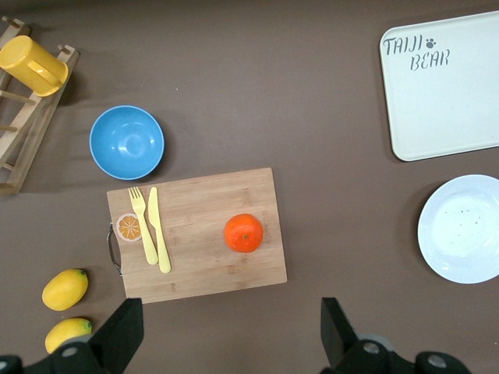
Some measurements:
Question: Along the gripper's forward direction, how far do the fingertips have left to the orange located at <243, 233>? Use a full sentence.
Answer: Counting only the direction the gripper points, the orange located at <243, 233> is ahead of the jaw tips by 382 millimeters.

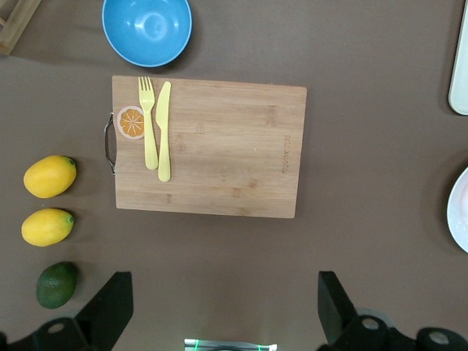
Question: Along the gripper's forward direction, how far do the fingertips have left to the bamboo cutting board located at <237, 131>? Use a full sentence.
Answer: Counting only the direction the gripper points, the bamboo cutting board located at <237, 131> is ahead of the jaw tips by 392 millimeters.

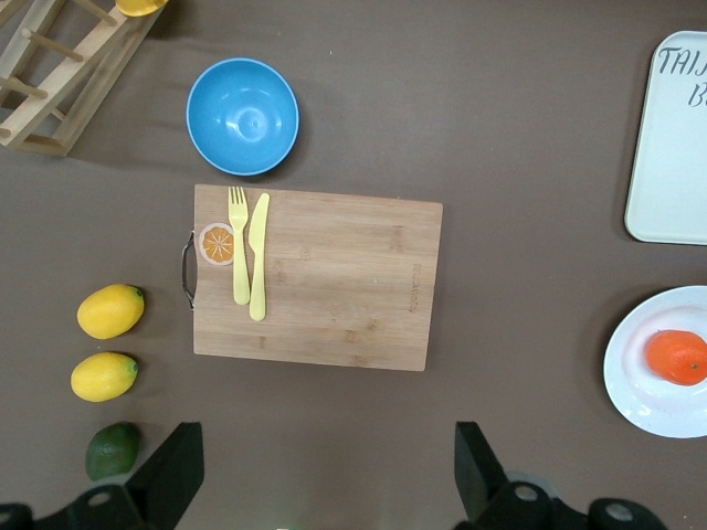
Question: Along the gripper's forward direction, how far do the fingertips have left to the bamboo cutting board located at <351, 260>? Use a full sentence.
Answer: Counting only the direction the gripper points, the bamboo cutting board located at <351, 260> is ahead of the jaw tips by 420 millimeters.

